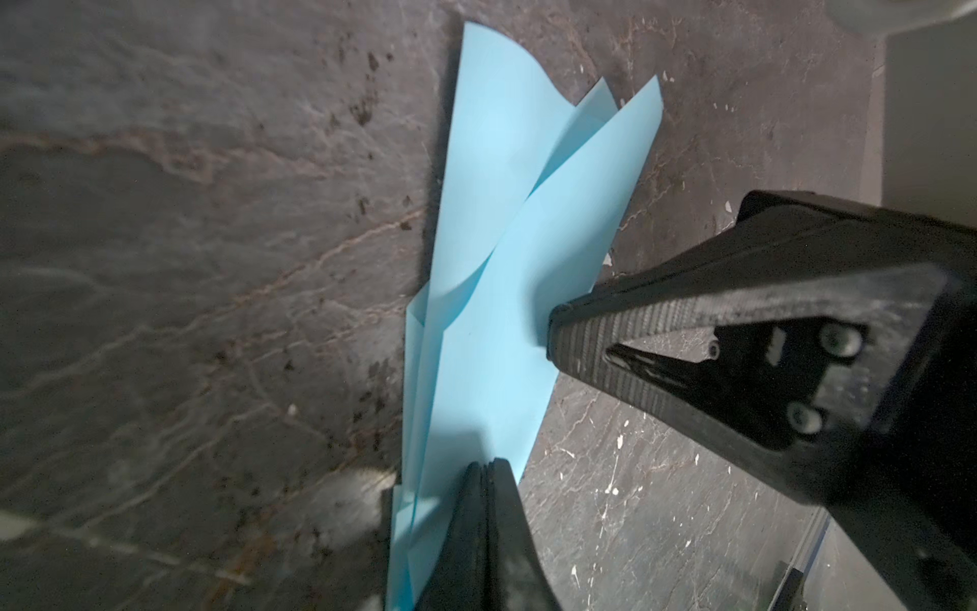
**Question:** Do I correct left or right to get aligned with the paper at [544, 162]? Return JSON.
**Answer:** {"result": "right"}

**Question:** wrist view, how much up or down to line the jaws with the paper? (Unit: mm) Return JSON. Positive means down.
**Answer:** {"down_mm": -74}

